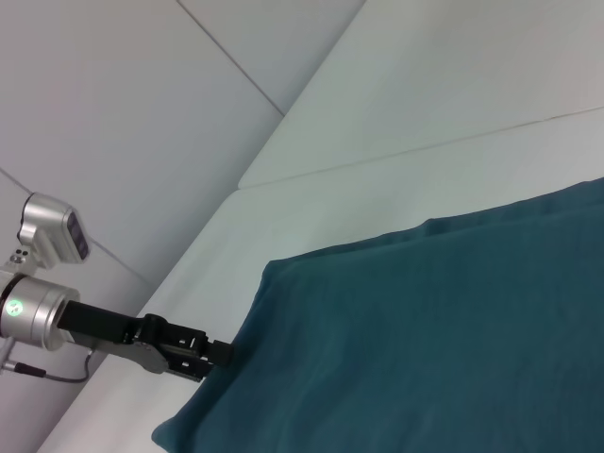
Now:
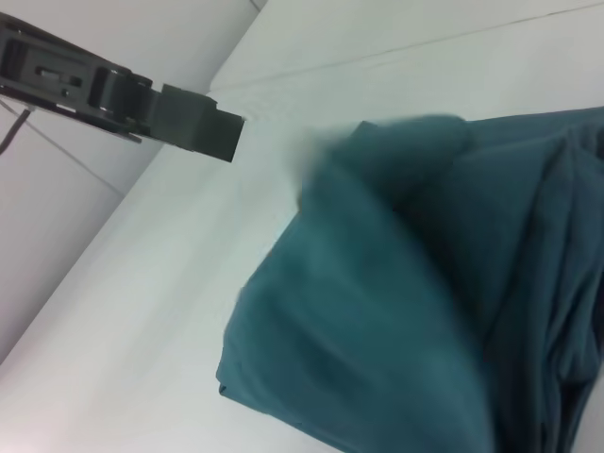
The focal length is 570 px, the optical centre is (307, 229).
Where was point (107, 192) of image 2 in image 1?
[137, 281]
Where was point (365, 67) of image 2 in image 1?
[385, 165]
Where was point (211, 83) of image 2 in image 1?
[239, 183]
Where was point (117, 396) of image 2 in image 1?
out of view
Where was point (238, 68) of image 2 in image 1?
[265, 167]
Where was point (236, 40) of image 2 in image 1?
[263, 141]
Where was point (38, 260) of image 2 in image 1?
[71, 353]
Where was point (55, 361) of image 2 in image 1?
out of view
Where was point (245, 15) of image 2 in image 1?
[272, 119]
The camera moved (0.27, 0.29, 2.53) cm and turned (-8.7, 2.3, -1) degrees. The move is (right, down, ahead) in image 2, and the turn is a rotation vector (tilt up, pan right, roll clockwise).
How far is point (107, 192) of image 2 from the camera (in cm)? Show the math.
In image 1: (137, 281)
Lens distortion: small
Corrected for the turn = (137, 281) rotated by (8.7, -2.3, 1) degrees = (112, 191)
Shift in x = 112 − 107 = 5 px, too small to triangulate
Estimated depth ≈ 91.4 cm
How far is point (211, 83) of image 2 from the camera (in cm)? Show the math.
In image 1: (239, 183)
Lens distortion: small
Corrected for the turn = (239, 183) rotated by (8.7, -2.3, 1) degrees = (215, 92)
Shift in y = 92 − 83 = 9 px, too small to triangulate
Estimated depth ≈ 93.1 cm
